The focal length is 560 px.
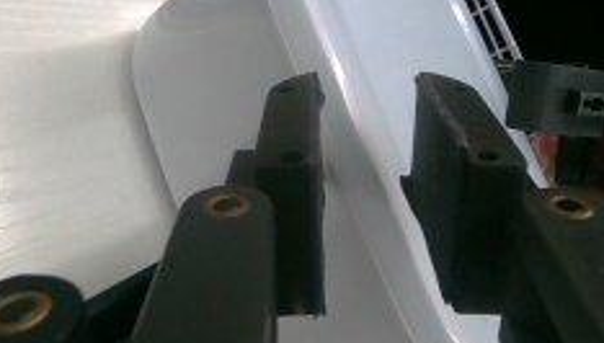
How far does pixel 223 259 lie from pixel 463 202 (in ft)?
0.113

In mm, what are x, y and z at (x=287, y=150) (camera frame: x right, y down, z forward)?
(-2, -3, 85)

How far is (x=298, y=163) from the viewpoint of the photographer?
0.266 feet

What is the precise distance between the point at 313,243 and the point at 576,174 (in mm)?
205

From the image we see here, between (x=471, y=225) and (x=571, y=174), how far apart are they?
19.8 cm

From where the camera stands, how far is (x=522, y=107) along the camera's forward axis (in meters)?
0.181

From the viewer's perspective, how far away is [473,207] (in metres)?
0.077

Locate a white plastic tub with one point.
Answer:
(352, 60)

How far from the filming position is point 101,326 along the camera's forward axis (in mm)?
65

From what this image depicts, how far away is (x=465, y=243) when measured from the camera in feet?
0.263

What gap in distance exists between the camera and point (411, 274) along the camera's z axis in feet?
0.489

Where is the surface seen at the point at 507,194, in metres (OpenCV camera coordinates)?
(0.028, 0.003, 0.076)

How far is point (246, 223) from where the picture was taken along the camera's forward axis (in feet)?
0.228

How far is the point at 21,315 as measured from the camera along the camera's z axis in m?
0.058
